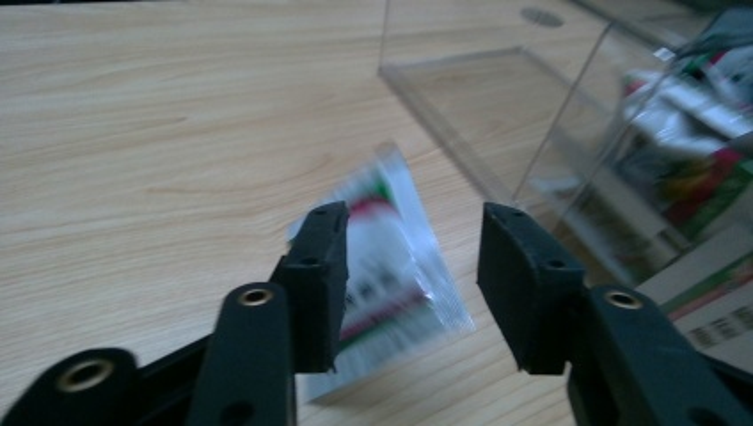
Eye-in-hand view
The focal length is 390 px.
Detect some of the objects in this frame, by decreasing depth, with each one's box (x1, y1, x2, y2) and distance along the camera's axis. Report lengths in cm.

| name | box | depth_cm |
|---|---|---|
| clear acrylic box | [380, 0, 604, 202] | 19.2 |
| clear acrylic box | [513, 25, 753, 286] | 15.5 |

